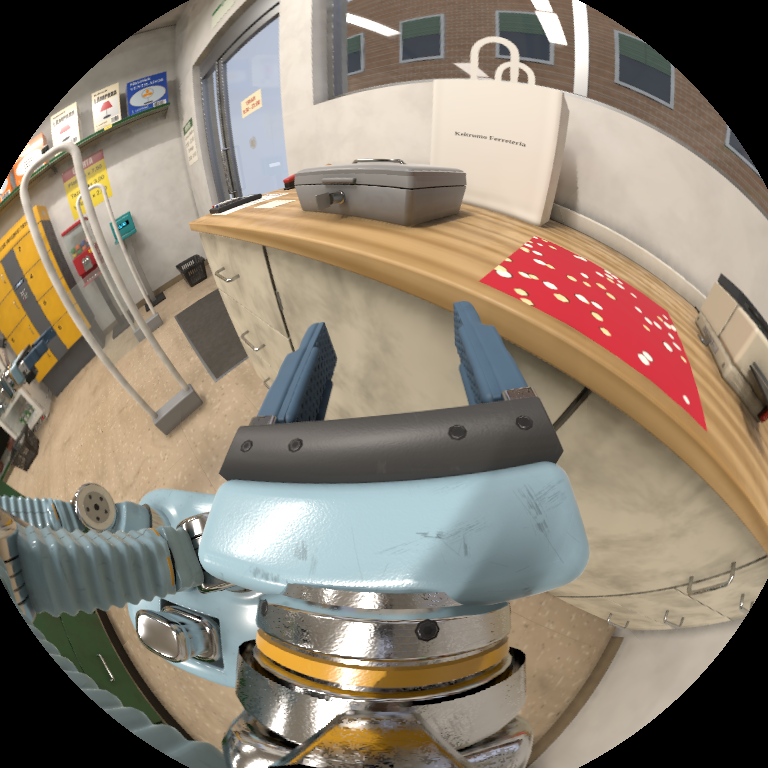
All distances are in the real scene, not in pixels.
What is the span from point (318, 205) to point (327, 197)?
19 millimetres

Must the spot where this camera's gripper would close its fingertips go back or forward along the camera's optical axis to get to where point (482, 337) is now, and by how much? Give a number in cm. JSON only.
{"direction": "back", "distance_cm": 4.6}

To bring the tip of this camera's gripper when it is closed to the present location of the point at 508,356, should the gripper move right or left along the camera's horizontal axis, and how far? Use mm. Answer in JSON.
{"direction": "right", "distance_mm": 44}

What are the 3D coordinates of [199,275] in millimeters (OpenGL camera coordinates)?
(-2146, 1262, -2301)

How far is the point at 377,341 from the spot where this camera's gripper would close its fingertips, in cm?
20.6

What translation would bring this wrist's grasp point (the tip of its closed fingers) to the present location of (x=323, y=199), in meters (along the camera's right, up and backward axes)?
(-0.088, 0.226, -0.141)

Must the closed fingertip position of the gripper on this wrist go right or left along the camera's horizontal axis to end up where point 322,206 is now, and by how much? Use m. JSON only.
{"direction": "left", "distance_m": 0.090}

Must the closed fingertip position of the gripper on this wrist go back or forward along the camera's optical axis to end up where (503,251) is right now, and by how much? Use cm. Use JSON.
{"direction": "forward", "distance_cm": 10.2}

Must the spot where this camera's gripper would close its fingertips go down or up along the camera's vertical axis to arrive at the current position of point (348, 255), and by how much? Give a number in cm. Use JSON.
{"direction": "up", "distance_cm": 10.4}

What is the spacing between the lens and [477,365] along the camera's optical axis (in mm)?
94

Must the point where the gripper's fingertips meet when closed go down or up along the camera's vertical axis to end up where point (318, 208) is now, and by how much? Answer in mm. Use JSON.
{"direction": "up", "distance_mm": 212}

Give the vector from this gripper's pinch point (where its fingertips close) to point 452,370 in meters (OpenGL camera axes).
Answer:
(0.075, -0.015, -0.141)

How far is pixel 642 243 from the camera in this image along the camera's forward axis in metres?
0.343

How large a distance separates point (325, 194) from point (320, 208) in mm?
22

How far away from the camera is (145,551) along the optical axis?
150mm

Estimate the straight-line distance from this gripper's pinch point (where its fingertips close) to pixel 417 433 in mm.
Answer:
97

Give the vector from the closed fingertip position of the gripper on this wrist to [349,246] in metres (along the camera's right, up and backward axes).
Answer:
(-0.040, 0.113, -0.094)

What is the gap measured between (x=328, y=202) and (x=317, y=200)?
2.0 cm

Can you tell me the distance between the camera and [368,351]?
0.384 meters

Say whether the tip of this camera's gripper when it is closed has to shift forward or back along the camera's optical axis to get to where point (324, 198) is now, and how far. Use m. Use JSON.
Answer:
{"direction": "forward", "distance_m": 0.141}
